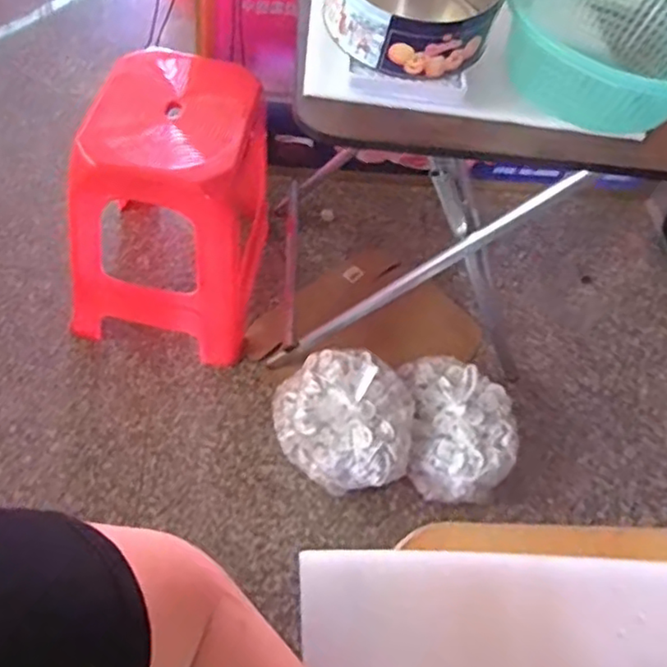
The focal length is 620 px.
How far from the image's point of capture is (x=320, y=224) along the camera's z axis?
1.454 m

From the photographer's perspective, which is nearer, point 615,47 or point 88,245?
point 615,47

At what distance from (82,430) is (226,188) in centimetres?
53.4

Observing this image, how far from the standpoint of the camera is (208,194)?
3.032 feet

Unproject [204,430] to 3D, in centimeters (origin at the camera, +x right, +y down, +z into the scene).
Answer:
(-24.7, 17.5, 116.6)

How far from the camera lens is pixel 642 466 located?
1310 mm

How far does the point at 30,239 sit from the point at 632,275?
1.404 m

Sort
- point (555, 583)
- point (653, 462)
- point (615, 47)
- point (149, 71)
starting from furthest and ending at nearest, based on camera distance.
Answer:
point (653, 462) → point (149, 71) → point (615, 47) → point (555, 583)

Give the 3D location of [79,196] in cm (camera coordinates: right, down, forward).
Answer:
(-39.4, -21.2, 89.3)

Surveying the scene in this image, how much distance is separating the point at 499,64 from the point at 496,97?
0.128 ft

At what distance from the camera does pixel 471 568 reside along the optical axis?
393 millimetres

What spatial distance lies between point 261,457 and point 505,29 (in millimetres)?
810

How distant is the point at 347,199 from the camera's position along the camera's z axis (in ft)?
4.982

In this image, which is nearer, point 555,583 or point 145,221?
point 555,583

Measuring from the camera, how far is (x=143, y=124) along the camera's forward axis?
2.987 feet

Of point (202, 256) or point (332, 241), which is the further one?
point (332, 241)

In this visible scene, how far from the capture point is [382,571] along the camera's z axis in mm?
398

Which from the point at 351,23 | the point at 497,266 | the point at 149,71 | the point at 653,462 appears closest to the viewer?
the point at 351,23

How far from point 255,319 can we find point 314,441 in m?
0.329

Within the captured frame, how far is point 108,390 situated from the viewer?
116.7cm

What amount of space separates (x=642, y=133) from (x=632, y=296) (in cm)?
91.6

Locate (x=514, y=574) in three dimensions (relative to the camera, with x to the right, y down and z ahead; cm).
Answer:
(9.9, 13.3, 39.2)

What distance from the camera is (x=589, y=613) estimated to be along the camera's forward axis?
1.279ft
